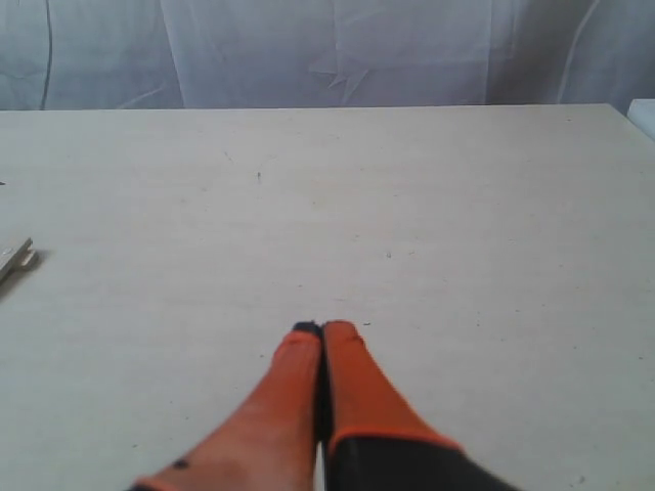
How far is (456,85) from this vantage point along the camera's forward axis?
0.769 meters

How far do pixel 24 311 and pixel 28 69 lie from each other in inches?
23.96

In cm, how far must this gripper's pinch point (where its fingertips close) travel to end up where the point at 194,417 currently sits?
21.2

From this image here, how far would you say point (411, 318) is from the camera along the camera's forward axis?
361 mm

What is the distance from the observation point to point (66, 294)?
38.8 cm

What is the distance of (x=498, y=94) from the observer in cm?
77.4

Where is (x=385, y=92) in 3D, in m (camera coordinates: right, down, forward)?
(0.092, -0.203, 0.784)

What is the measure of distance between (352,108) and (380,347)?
0.411 meters

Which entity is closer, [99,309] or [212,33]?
[99,309]

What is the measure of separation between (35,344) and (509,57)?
2.262ft

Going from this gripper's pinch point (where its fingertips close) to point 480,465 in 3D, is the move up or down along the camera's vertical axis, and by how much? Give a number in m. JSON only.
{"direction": "down", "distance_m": 0.098}

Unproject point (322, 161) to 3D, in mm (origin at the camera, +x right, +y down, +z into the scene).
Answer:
(-4, -69, 556)

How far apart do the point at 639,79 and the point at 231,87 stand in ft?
2.006

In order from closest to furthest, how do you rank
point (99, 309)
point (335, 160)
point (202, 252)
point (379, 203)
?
point (99, 309)
point (202, 252)
point (379, 203)
point (335, 160)

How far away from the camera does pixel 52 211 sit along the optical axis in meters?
0.484

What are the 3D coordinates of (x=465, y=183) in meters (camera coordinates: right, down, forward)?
(0.140, -0.040, 0.511)

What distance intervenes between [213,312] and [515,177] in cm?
33.3

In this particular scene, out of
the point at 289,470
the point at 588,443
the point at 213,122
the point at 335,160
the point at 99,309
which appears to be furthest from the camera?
the point at 213,122

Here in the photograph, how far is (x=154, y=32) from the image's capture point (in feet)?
2.502

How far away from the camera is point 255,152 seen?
1.887ft

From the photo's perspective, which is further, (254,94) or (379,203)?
(254,94)

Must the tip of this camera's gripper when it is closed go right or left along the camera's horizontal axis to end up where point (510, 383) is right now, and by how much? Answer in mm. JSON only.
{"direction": "right", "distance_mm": 115}

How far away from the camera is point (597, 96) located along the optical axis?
2.519 feet

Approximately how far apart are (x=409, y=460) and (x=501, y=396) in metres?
0.271

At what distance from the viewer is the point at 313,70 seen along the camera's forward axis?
0.771 metres

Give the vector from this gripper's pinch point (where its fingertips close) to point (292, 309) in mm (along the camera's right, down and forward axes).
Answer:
(-24, 31, 249)

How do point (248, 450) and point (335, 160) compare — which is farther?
point (335, 160)
